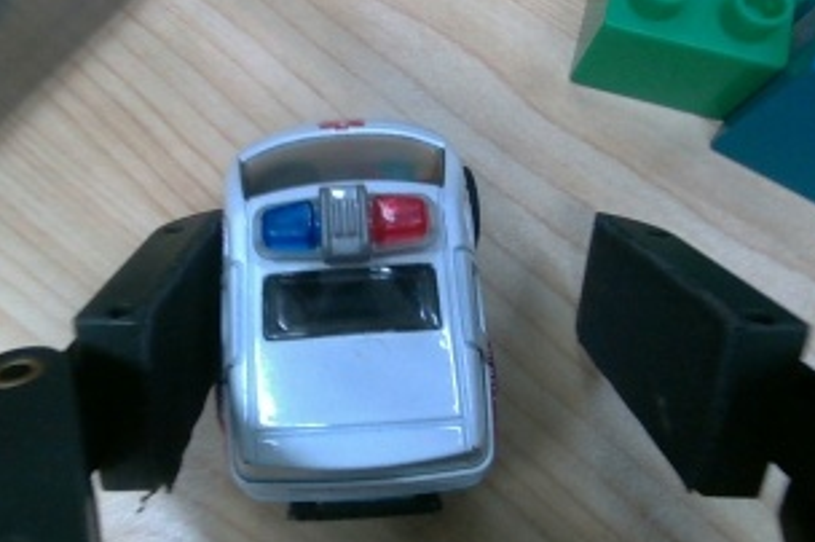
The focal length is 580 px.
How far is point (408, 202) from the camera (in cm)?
7.8
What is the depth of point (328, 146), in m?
0.085
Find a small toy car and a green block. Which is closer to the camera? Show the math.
Small toy car: at (357, 379), depth: about 7.3 cm
Green block: at (690, 9), depth: about 10.4 cm
Depths: 7.3 < 10.4
Answer: small toy car
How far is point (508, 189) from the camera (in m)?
0.115
